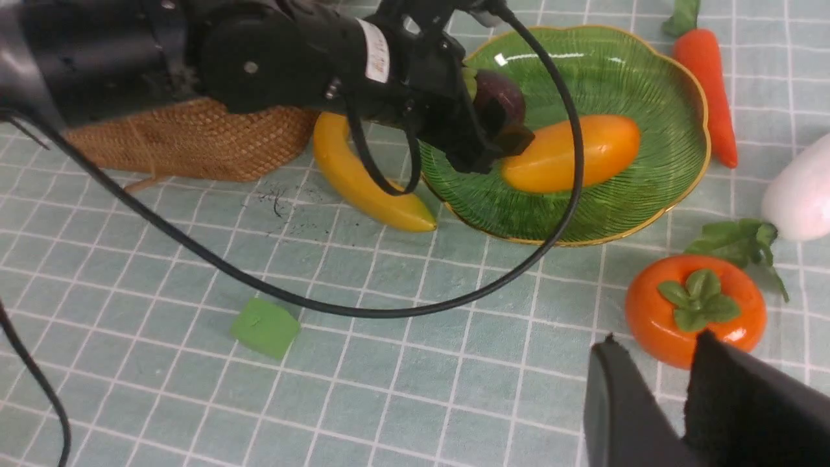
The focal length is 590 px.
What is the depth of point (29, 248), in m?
0.604
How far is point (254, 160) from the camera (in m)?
0.572
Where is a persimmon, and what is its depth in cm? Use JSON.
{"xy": [694, 309], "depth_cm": 39.5}
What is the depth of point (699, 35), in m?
0.537
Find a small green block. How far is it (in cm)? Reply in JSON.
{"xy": [266, 327], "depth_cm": 46.9}
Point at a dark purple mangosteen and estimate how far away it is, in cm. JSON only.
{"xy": [500, 94], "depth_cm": 42.6}
